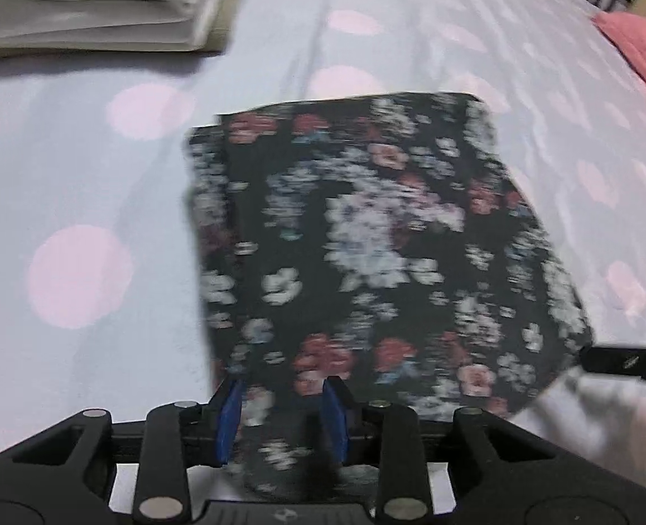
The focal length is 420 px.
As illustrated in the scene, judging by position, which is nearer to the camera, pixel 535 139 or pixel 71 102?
pixel 71 102

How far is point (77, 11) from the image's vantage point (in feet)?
0.809

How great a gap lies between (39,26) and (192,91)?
0.157m

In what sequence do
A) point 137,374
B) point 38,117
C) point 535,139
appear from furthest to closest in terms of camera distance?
point 535,139 > point 38,117 > point 137,374

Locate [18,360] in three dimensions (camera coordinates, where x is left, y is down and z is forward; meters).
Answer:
(0.177, 0.054, 0.190)

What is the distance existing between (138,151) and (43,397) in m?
0.177

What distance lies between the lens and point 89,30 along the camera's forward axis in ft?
0.888

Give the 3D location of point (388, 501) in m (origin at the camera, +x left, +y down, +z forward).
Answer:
(-0.012, 0.040, 0.061)

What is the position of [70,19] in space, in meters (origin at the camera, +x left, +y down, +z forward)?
(0.200, -0.206, 0.250)

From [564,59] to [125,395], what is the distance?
79.5 cm

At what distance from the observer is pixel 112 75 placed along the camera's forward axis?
292mm

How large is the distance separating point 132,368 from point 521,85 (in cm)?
53.8

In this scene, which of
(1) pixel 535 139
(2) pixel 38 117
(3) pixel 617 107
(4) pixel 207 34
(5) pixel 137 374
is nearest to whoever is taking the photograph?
(5) pixel 137 374

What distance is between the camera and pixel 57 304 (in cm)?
21.0

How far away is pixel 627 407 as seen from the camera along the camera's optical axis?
0.975 feet

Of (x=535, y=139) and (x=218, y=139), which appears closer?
(x=218, y=139)

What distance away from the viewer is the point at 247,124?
0.265m

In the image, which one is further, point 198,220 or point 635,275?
point 635,275

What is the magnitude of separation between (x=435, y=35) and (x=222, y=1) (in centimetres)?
27.3

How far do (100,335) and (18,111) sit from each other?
0.686 ft

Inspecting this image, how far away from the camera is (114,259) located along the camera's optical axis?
0.760 feet

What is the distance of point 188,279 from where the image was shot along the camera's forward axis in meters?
0.240

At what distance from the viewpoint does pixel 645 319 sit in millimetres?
356
